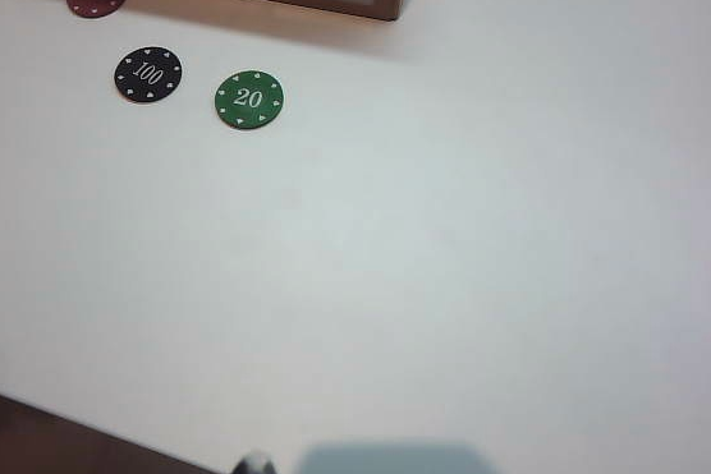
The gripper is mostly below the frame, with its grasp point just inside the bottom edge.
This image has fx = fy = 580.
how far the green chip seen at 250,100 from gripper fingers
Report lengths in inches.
10.1
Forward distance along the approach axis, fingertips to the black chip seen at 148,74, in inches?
10.7
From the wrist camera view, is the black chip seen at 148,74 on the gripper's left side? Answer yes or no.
yes
